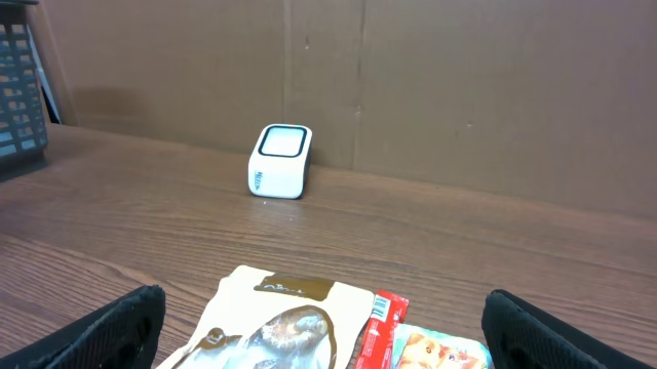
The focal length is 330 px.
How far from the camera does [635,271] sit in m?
0.40

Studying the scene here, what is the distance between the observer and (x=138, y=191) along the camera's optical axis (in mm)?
545

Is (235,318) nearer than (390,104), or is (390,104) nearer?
(235,318)

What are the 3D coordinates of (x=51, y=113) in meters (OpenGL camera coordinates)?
(-0.753, 0.192, -0.907)

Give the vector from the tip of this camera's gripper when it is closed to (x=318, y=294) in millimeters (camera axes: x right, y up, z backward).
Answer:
(-6, -71, -220)

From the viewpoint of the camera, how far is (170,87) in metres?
0.73

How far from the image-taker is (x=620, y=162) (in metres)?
0.49

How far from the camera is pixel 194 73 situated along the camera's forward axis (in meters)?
0.69

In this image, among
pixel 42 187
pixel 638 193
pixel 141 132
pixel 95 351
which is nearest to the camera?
pixel 95 351

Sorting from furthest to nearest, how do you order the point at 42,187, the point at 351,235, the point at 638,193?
the point at 42,187 > the point at 638,193 > the point at 351,235

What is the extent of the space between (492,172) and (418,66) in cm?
21.8

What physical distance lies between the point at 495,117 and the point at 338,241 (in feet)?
1.07

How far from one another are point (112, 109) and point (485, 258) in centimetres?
87.8

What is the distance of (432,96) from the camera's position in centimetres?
54.8

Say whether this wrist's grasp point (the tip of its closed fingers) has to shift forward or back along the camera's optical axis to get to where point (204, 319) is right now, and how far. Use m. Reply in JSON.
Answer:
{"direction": "forward", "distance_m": 0.203}

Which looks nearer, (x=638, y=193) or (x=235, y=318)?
(x=235, y=318)

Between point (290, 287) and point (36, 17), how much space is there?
95.1 cm

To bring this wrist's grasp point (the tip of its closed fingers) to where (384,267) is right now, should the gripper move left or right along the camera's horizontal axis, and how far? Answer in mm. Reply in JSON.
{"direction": "right", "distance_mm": 69}

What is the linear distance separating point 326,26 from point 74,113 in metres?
0.74

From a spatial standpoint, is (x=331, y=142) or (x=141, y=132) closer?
(x=331, y=142)

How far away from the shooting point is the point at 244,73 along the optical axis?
2.138 ft

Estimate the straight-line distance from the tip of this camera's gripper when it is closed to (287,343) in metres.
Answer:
0.20

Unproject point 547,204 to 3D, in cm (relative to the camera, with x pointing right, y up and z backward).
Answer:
(36.3, -3.5, -54.0)

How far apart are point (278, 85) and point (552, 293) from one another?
1.752ft

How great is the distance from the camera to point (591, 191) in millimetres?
521

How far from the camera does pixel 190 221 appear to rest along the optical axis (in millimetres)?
466

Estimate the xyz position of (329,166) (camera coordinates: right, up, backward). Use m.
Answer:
(0.007, 0.032, -0.659)
